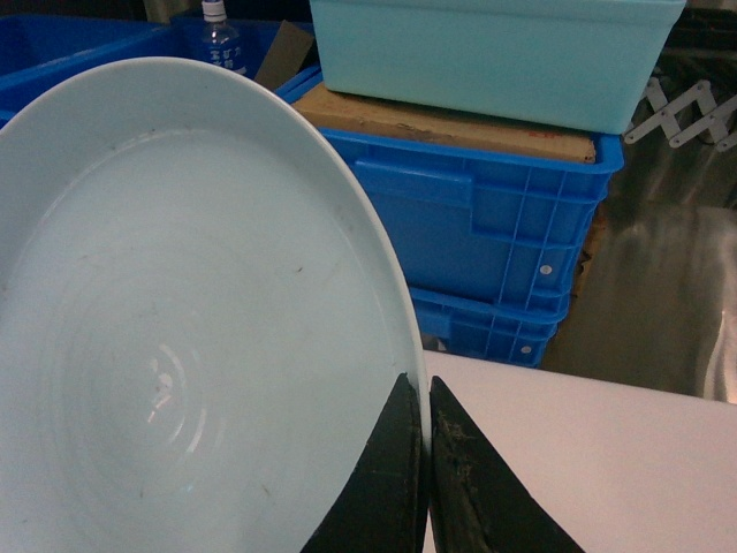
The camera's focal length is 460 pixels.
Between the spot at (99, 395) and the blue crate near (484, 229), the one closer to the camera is the spot at (99, 395).
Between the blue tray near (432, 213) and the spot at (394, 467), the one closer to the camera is the spot at (394, 467).
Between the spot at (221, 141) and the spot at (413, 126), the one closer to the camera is the spot at (221, 141).
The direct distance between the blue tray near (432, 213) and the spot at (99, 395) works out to 32.1cm.
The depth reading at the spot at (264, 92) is 10.0cm.
